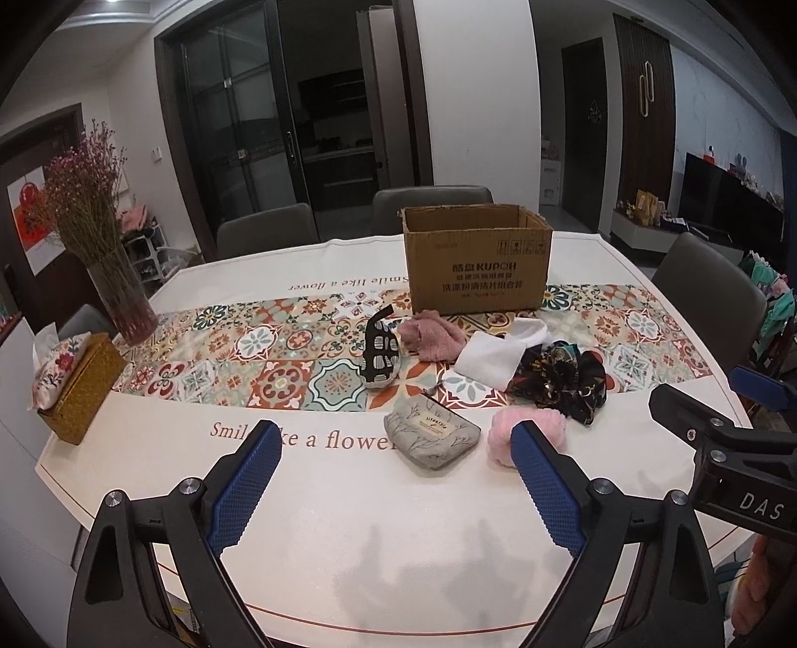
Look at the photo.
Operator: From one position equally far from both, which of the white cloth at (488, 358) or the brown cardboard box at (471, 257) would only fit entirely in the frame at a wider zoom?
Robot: The brown cardboard box.
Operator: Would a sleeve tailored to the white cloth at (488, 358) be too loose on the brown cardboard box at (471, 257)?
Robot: No.
